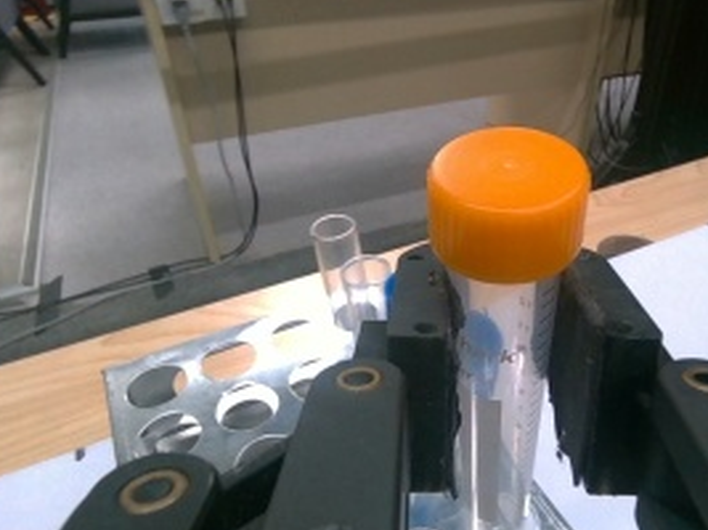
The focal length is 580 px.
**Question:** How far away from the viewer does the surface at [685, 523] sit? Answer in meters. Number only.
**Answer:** 0.065

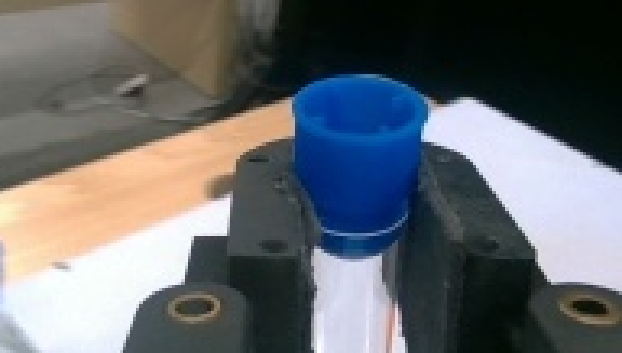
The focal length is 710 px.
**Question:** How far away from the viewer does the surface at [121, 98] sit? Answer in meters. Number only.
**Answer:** 1.952

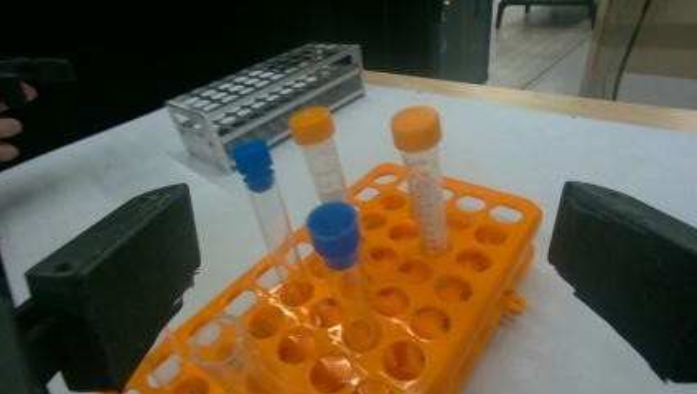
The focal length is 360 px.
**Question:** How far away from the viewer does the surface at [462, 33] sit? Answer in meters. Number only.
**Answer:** 1.783

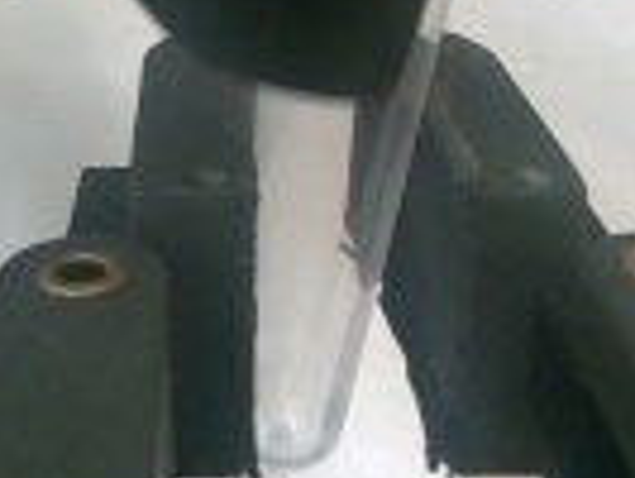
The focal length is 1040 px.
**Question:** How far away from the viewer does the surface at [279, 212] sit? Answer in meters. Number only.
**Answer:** 0.085

